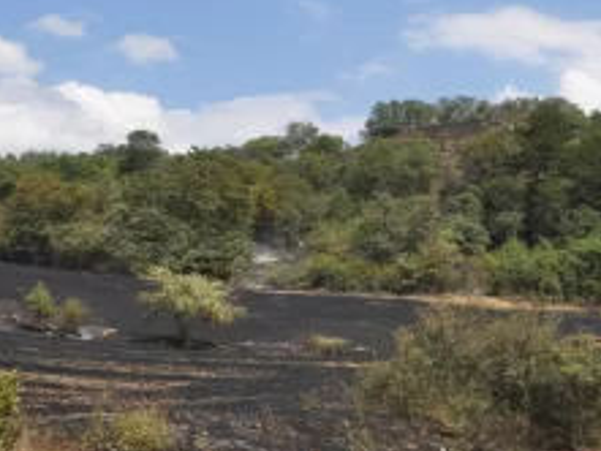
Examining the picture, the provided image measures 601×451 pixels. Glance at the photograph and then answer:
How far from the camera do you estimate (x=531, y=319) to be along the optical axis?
1987cm

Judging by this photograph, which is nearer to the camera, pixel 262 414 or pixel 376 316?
pixel 262 414

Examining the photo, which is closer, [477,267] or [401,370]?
[401,370]

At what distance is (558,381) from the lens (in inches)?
738

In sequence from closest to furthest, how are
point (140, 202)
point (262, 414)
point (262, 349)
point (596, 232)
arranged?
1. point (262, 414)
2. point (262, 349)
3. point (140, 202)
4. point (596, 232)

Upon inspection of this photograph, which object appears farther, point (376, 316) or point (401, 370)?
point (376, 316)

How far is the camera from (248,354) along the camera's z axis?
33174 mm

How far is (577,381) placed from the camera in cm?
1878

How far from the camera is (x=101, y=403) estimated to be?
56.5ft

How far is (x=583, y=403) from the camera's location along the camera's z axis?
751 inches

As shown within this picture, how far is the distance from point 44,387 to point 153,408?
737cm

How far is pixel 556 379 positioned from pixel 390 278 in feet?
155

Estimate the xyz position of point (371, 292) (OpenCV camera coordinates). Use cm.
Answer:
(383, 357, 6496)

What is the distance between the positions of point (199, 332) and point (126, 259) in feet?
74.2

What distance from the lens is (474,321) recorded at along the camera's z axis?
67.1 ft

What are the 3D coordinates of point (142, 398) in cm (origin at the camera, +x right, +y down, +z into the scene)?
(-269, 298, 2144)

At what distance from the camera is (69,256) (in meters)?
68.2

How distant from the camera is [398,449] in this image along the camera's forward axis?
17.3 m

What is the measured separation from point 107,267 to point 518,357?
49.2m

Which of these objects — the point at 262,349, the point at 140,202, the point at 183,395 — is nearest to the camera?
the point at 183,395

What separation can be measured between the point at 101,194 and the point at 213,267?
104ft

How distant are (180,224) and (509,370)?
32.8 meters

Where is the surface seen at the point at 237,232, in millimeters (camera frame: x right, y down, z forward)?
(-2520, 279, 50663)
